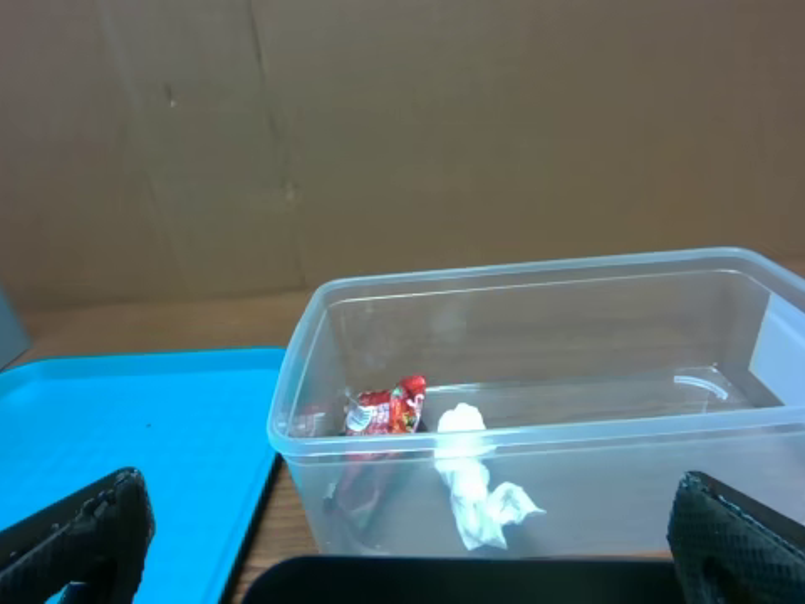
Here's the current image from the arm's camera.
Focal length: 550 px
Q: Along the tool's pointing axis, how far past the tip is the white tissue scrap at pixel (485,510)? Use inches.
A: 5.4
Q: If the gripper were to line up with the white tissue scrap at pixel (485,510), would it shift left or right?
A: right
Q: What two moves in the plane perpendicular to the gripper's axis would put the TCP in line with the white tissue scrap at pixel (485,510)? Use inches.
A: right by 1.5, down by 5.7
